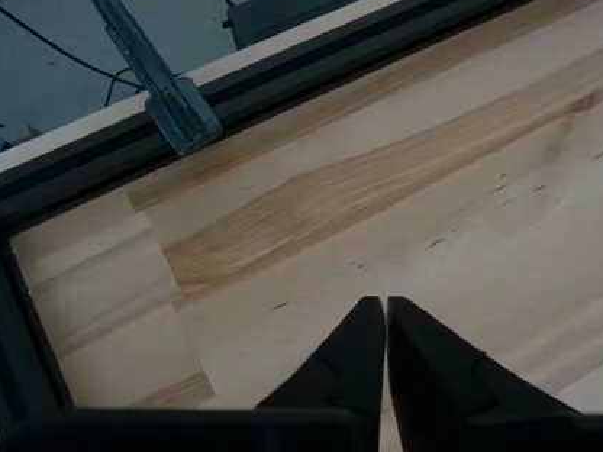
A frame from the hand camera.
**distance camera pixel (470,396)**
approximately 59 mm

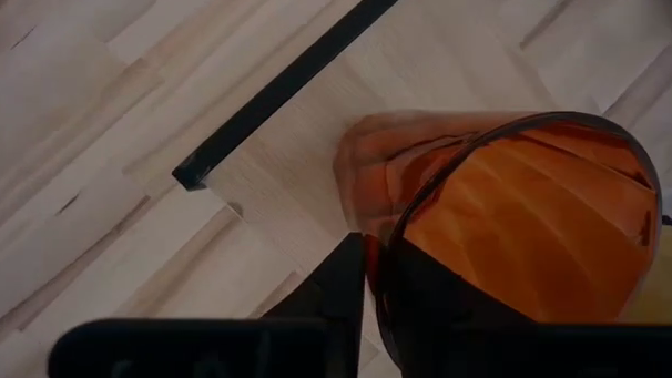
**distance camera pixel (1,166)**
approximately 285 mm

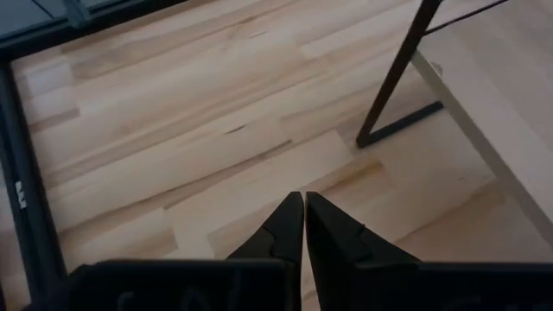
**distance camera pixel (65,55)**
approximately 333 mm

